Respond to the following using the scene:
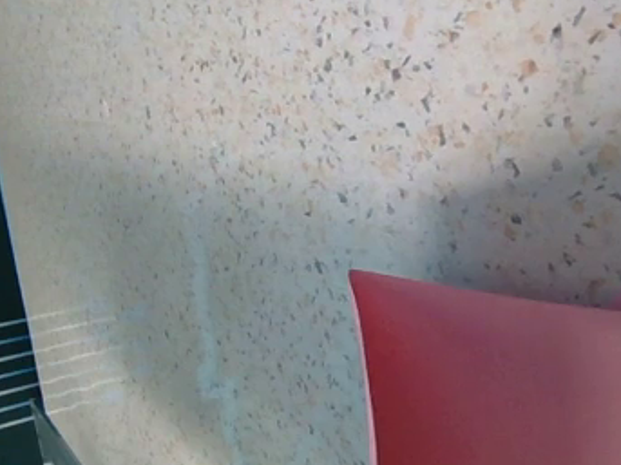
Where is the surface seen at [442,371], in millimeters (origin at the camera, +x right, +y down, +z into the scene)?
(26, 27, 134)

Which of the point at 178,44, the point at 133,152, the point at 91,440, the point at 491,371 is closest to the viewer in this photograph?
the point at 491,371

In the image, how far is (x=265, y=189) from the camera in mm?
236

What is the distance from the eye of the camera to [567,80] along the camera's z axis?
0.130 m

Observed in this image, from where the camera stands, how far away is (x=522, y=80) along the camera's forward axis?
0.456 ft

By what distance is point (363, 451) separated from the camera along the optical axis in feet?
0.695

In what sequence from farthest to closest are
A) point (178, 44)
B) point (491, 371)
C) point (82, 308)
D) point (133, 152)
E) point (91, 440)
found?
point (91, 440), point (82, 308), point (133, 152), point (178, 44), point (491, 371)

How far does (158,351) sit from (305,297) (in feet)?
0.534

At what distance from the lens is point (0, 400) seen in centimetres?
75.6

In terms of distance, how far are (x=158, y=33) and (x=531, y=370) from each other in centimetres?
21.8

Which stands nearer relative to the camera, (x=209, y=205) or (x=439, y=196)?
(x=439, y=196)

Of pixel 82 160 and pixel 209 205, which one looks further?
pixel 82 160

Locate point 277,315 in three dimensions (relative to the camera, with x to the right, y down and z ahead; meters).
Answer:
(-0.011, 0.029, 0.244)

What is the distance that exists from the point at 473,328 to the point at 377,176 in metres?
0.062

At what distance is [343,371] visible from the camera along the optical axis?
0.701 ft

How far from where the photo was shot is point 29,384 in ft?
2.514

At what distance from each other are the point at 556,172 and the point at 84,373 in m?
0.457

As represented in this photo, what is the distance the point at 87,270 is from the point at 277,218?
258 mm

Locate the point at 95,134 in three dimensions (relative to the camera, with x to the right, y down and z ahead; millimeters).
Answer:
(-111, -50, 388)

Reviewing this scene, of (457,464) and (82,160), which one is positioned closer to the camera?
(457,464)

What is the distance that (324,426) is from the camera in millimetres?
229

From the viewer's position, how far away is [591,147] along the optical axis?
12.7 centimetres
